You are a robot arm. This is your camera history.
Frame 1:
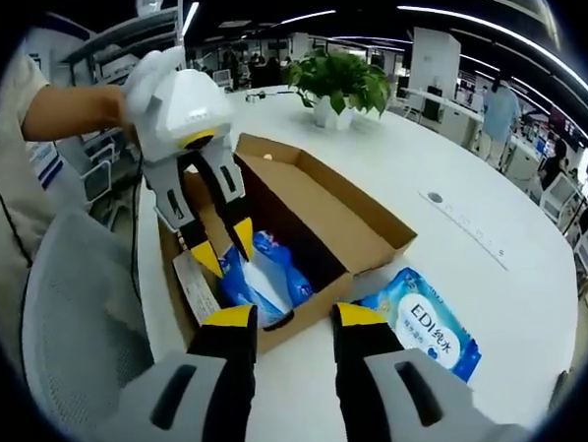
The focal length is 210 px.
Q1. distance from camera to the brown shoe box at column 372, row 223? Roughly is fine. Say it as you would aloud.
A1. Twelve inches

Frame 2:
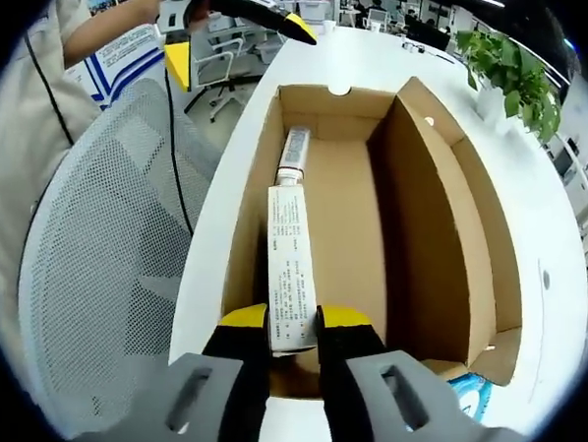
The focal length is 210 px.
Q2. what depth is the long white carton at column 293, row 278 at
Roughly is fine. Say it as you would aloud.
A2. Five inches

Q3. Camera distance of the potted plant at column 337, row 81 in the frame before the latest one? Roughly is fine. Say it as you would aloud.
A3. Twenty inches

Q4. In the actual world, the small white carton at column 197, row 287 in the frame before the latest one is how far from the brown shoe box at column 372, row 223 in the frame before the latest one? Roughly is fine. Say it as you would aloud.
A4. Ten inches

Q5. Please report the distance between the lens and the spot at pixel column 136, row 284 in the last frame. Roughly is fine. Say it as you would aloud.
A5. Seven inches

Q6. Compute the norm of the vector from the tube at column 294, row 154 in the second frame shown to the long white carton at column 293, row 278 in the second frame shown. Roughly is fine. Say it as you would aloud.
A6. Six inches

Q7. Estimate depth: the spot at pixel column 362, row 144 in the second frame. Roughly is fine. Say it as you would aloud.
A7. Eleven inches

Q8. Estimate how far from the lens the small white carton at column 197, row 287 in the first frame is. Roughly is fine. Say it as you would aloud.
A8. Seven inches

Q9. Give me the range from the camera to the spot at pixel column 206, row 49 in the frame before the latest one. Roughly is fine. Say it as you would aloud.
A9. One hundred sixty-six inches

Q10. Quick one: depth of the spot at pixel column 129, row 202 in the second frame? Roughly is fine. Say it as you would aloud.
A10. Seven inches

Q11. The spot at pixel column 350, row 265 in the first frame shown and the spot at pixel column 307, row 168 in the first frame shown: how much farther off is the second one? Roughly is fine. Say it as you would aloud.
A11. Nine inches

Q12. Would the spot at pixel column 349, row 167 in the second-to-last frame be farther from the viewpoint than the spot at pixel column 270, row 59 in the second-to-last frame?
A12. No

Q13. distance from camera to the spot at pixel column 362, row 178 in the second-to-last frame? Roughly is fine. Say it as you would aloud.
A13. Eighteen inches

